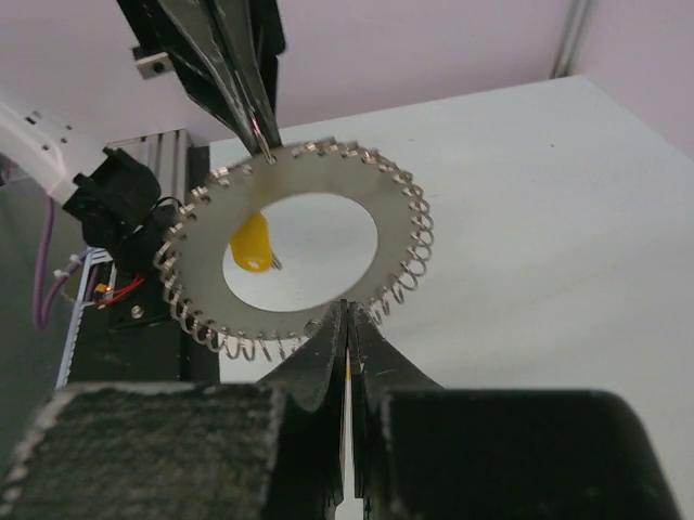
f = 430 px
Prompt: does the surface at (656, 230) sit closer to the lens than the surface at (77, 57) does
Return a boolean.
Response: True

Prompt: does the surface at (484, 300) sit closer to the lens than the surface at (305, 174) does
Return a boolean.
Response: False

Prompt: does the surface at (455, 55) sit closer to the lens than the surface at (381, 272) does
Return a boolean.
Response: False

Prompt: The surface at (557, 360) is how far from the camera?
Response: Maybe 43.3cm.

